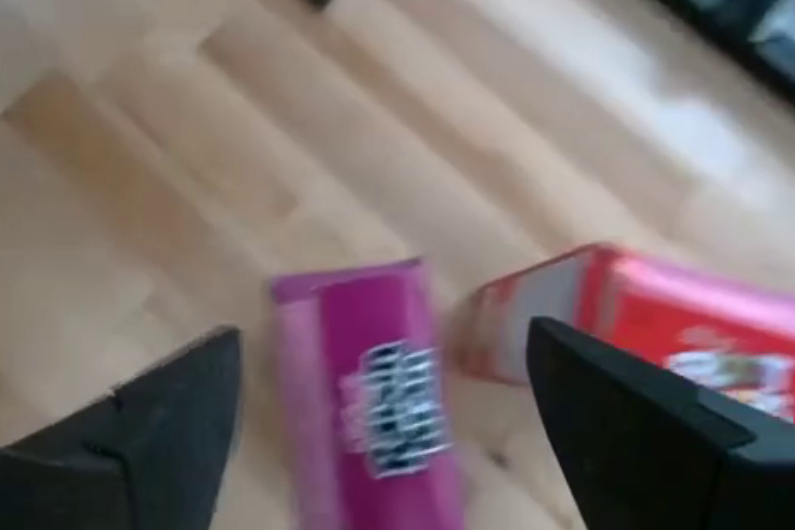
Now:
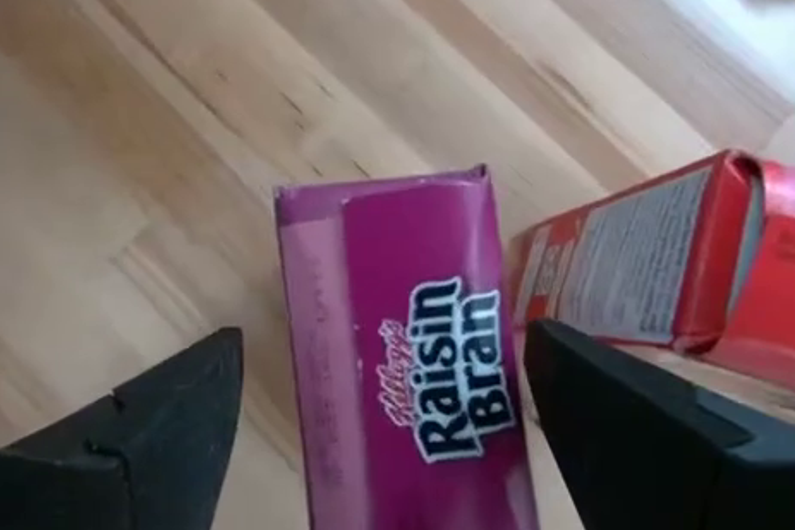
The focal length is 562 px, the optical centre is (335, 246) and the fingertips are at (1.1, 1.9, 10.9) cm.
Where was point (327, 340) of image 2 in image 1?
[305, 390]
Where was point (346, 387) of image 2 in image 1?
[319, 425]
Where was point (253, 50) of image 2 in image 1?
[244, 140]
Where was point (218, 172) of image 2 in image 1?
[215, 243]
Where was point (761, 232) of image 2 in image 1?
[613, 304]
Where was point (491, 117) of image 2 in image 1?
[448, 193]
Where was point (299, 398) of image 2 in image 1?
[286, 436]
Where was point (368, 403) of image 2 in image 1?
[335, 436]
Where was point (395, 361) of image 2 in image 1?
[354, 403]
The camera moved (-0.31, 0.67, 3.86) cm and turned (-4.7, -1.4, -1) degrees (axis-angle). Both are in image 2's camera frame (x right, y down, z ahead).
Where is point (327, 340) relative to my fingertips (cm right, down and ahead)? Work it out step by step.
Match in image 1: (305, 390)
Lens distortion: small
With the camera's turn undone = (305, 390) rotated by (4.7, 1.4, 1) degrees = (317, 341)
Parallax in x = 317 - 327 = -10 px
Pixels from centre = 317 - 335 = -18 px
Depth = (focal length * move right - pixels from centre * move ahead) / parallax = (562 * (-0.31) - (-18) * 3.86) / (-10) = (-174.22 - (-69.48)) / (-10) = -104.74 / (-10) = 10.5 cm
Right of the camera = (x - centre x) * depth / focal length = (327 - 335) * 10.5 / 562 = -0.1 cm
Down from the camera = (y - centre y) * depth / focal length = (340 - 246) * 10.5 / 562 = 1.8 cm
Offset = (right, down, depth) - fingertips = (-0.1, 1.8, 10.5) - (1.1, 1.9, 10.9) = (-1.2, -0.1, -0.4) cm
Would closing now pinch that exact spot? yes
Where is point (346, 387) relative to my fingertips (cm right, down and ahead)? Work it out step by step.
Match in image 1: (319, 425)
Lens distortion: small
With the camera's turn undone = (319, 425) rotated by (4.7, 1.4, 1) degrees = (330, 375)
Parallax in x = 330 - 346 = -16 px
Pixels from centre = 330 - 335 = -5 px
Depth = (focal length * move right - pixels from centre * move ahead) / parallax = (562 * (-0.31) - (-5) * 3.86) / (-16) = (-174.22 - (-19.3)) / (-16) = -154.92 / (-16) = 9.7 cm
Right of the camera = (x - centre x) * depth / focal length = (346 - 335) * 9.7 / 562 = 0.2 cm
Down from the camera = (y - centre y) * depth / focal length = (387 - 246) * 9.7 / 562 = 2.4 cm
Offset = (right, down, depth) - fingertips = (0.2, 2.4, 9.7) - (1.1, 1.9, 10.9) = (-0.9, 0.5, -1.2) cm
Would closing now pinch that exact spot? yes
